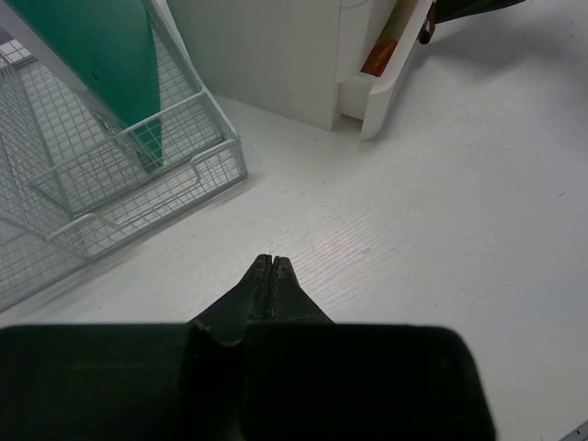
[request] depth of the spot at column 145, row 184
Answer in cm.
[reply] 39.0
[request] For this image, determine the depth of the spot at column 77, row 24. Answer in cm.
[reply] 27.1
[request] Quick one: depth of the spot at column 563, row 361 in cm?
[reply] 30.3
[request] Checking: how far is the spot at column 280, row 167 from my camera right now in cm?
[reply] 38.6
